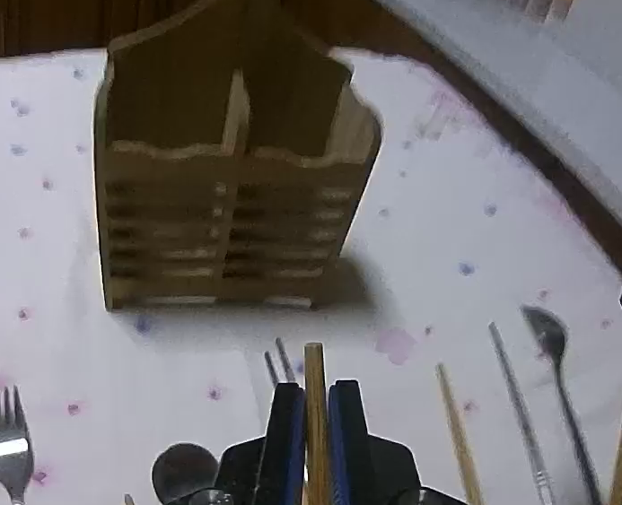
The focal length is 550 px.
At which pixel can you see a fork, and how far away, in mm?
<6, 449>, 236 millimeters
Locate the wooden slatted utensil holder and estimate the distance from the camera (mm).
<233, 198>, 288 millimeters
